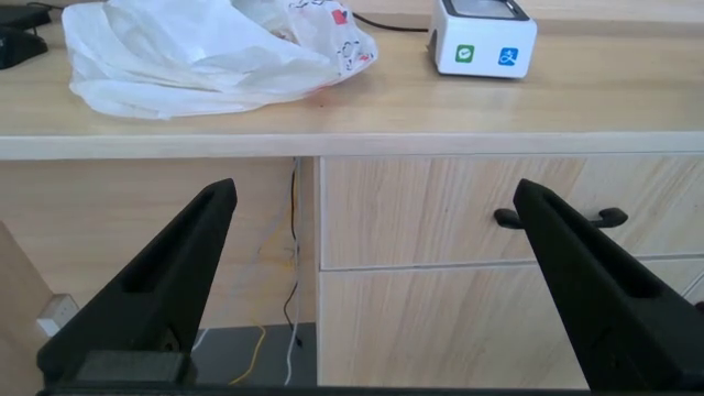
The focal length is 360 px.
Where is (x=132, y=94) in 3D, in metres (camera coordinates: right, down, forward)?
(-0.180, -0.090, 0.288)

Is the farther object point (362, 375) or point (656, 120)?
point (362, 375)

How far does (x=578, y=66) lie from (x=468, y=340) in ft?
1.26

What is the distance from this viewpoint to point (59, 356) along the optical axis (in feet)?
0.20

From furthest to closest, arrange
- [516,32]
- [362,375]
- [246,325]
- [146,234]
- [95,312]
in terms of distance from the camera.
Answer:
[246,325], [146,234], [362,375], [516,32], [95,312]

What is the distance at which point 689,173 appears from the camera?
34.7 centimetres

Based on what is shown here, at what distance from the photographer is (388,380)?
21.36 inches

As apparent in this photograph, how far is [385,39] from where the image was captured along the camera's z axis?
1.516ft

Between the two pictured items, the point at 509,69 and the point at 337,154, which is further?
the point at 509,69

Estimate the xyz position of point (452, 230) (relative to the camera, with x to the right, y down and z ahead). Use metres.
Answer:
(0.105, 0.028, 0.366)

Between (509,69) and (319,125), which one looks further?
(509,69)

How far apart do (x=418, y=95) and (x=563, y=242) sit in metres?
0.26

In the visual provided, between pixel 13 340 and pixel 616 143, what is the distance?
127.3 centimetres

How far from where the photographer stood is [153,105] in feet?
0.94

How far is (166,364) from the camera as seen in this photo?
6.1cm

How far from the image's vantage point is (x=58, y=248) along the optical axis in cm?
90.4

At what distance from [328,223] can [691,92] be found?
1.313ft

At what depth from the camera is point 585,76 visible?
382mm

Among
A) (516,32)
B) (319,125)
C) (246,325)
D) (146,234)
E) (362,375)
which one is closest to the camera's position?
(319,125)

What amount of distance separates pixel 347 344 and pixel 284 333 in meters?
0.69

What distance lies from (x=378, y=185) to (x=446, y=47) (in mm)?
175

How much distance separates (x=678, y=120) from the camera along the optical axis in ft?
1.05

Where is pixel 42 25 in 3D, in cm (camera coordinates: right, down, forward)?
(-45.1, -26.0, 50.8)
